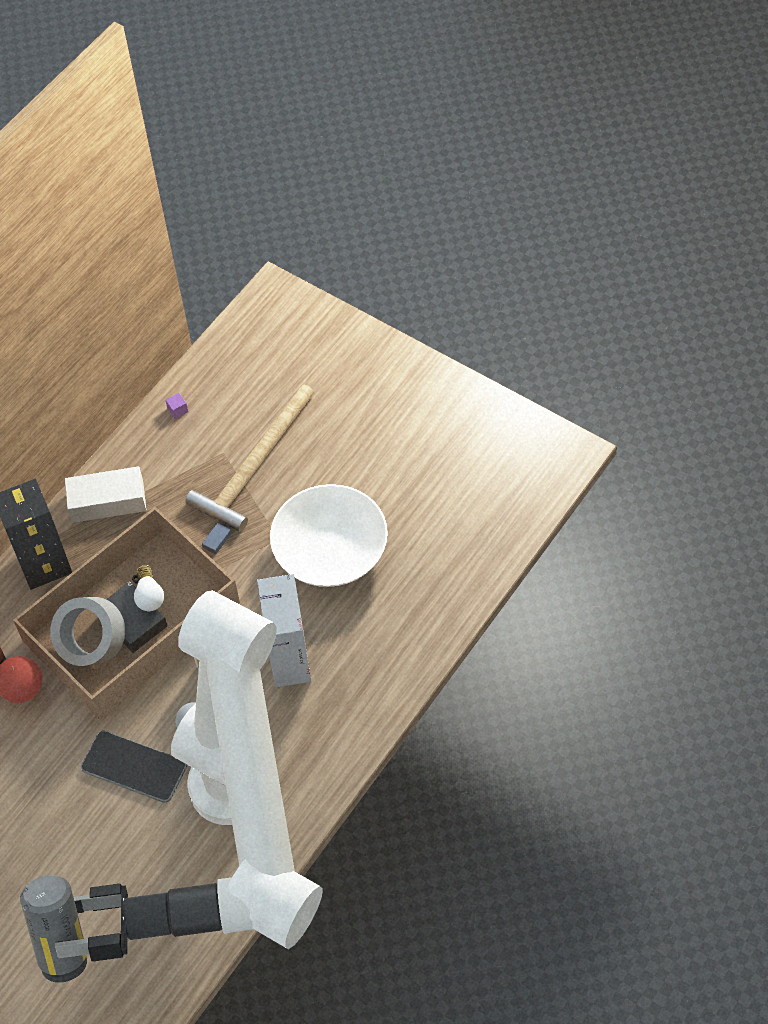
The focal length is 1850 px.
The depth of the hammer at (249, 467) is 316 centimetres.
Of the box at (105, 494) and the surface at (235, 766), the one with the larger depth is the box at (105, 494).
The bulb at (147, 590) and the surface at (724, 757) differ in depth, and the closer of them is the bulb at (147, 590).
